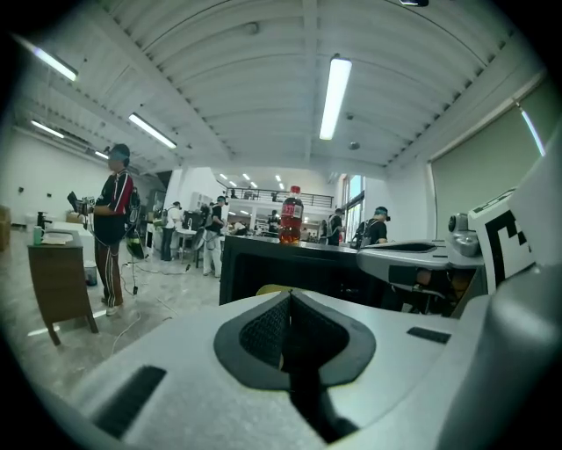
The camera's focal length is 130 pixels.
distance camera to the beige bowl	Not in the image.
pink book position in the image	Pink book not found.
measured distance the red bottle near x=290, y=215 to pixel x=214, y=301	195cm.
